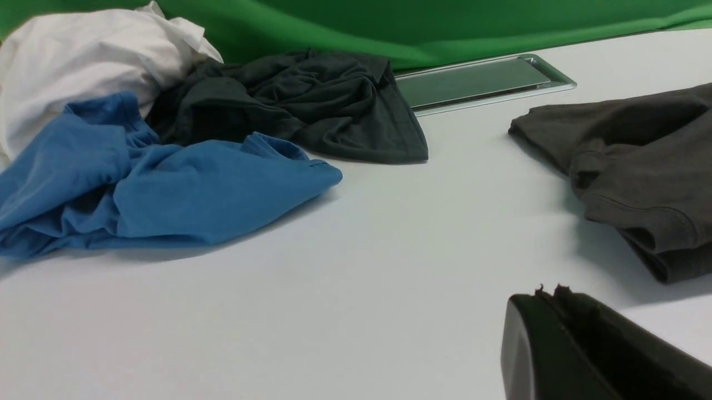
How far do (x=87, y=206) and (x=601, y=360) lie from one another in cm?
39.2

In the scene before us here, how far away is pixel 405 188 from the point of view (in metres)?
0.431

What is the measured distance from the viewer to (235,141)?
498 millimetres

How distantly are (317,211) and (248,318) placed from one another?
0.118 meters

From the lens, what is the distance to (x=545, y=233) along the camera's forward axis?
36.6 centimetres

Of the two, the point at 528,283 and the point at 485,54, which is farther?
the point at 485,54

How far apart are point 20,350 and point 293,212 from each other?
21.0 cm

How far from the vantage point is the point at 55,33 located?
19.15 inches

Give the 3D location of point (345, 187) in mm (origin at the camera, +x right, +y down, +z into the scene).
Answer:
(-11, -17, 442)

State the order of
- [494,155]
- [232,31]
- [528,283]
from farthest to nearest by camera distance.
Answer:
1. [232,31]
2. [494,155]
3. [528,283]

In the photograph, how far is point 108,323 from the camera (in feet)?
1.115

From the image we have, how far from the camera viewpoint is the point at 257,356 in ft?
0.997

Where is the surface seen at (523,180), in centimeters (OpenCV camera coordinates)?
(13.8, -2.1, 42.0)

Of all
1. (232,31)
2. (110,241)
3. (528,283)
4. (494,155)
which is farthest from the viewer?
(232,31)

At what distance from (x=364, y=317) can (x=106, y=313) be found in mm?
179

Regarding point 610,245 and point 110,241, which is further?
point 110,241

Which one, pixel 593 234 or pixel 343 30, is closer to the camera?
pixel 593 234

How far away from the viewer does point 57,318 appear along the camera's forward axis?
349 millimetres

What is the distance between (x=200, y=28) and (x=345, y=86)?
16.4 cm

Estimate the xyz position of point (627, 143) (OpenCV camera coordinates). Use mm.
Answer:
(224, -53, 420)

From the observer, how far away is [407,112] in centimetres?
52.6

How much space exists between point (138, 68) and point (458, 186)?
0.327m

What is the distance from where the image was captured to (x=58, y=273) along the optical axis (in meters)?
0.389
